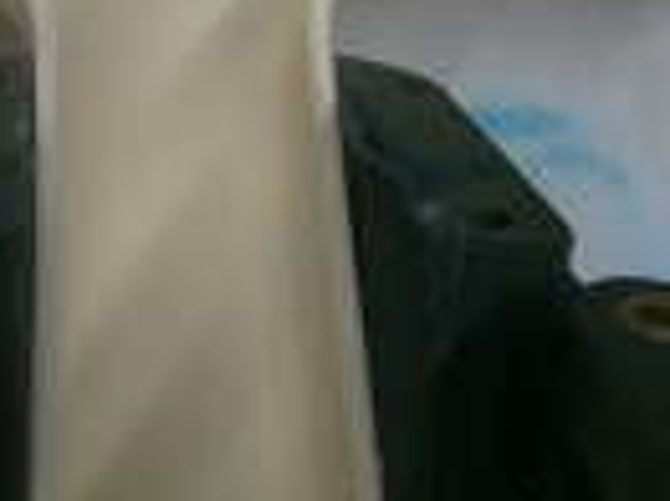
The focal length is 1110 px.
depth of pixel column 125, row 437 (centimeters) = 10
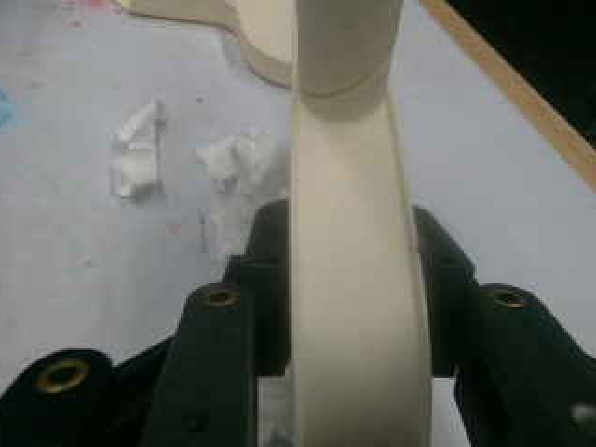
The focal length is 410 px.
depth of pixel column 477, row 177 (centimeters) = 27
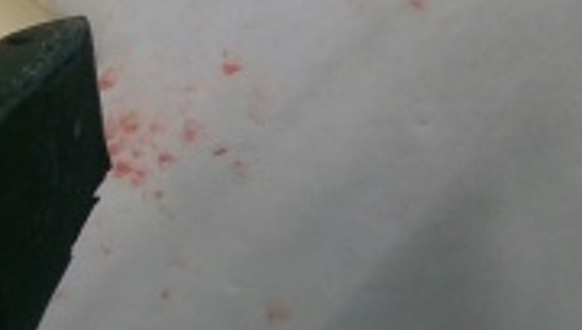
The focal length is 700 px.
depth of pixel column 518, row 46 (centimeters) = 15
